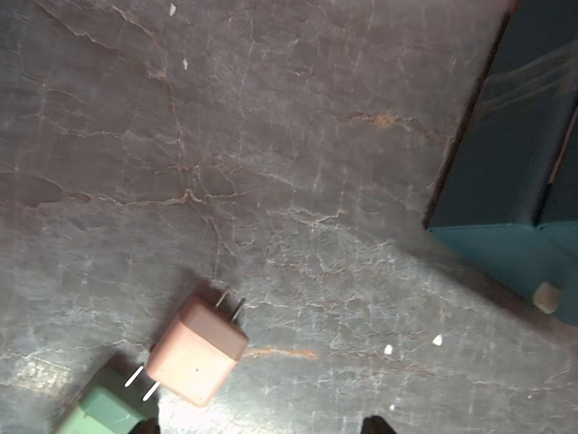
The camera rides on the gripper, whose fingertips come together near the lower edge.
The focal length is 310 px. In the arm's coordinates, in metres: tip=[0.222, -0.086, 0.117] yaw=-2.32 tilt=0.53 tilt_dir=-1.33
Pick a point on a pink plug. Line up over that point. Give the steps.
Pink plug: at (199, 356)
Spot straight below the gripper: (215, 348)
Offset right in the picture ≈ -0.009 m
Offset up in the picture ≈ -0.004 m
Picture right, in the arm's axes = (cos(yaw), sin(yaw)) = (cos(-2.32), sin(-2.32)) = (-0.681, -0.732)
Picture up, in the arm's axes = (-sin(yaw), cos(yaw)) = (0.732, -0.681)
Move = offset right * picture right + offset up * picture up = -0.009 * (-0.681, -0.732) + (-0.004) * (0.732, -0.681) = (0.003, 0.009) m
Target = tip + move = (0.222, -0.086) + (0.003, 0.009) = (0.225, -0.077) m
Distance to move = sqrt(0.003^2 + 0.009^2) = 0.009 m
Already lined up (within 0.02 m)? 0.009 < 0.02, so yes
